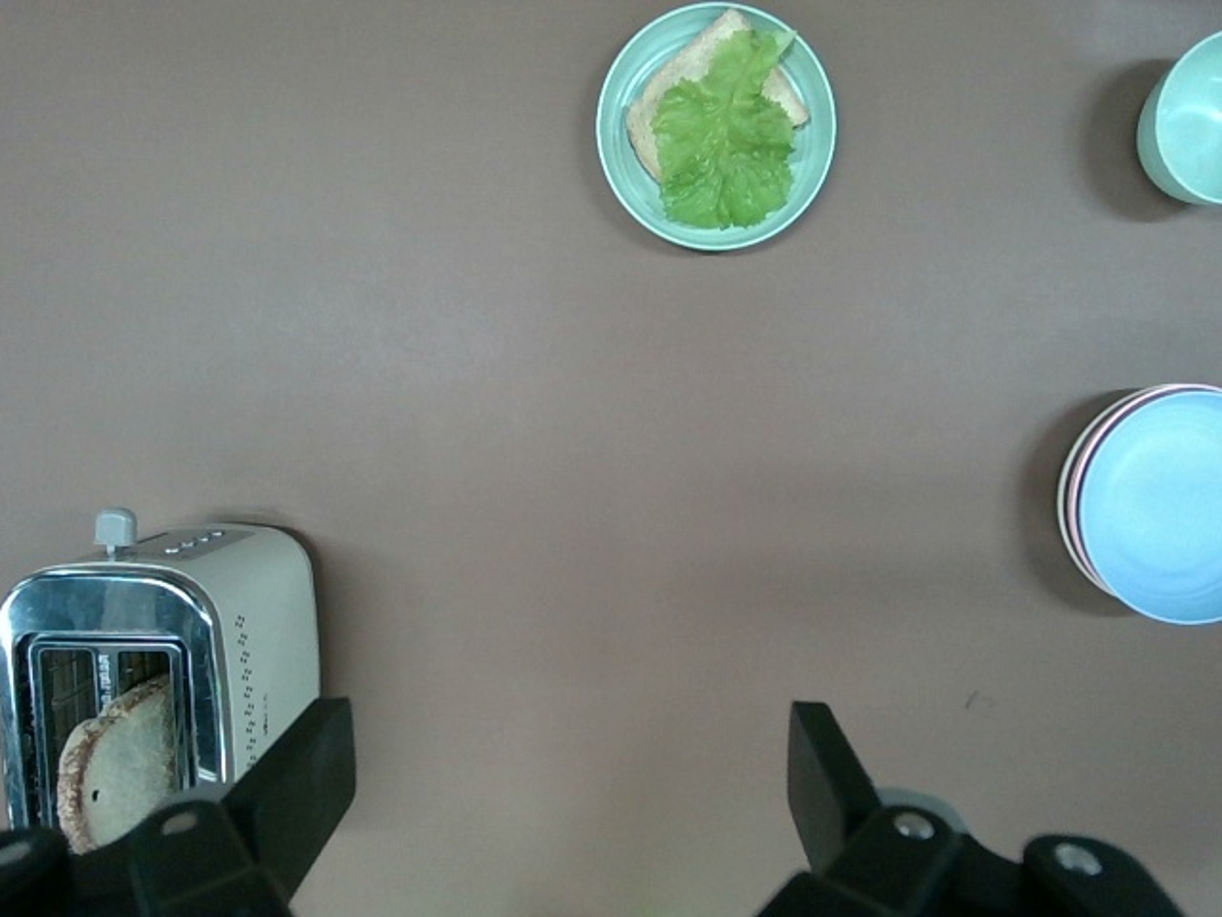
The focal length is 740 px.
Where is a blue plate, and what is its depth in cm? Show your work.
Location: (1163, 509)
Edge pixels: (1150, 404), (1150, 616)
Size in pixels = 616 - 404 = 212 px
Real size: about 18.7 cm
Depth = focal length * real size / size in pixels = 740 * 18.7 / 212 = 65.3 cm
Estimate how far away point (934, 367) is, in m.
0.655
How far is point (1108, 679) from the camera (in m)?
0.685
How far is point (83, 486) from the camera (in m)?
0.657
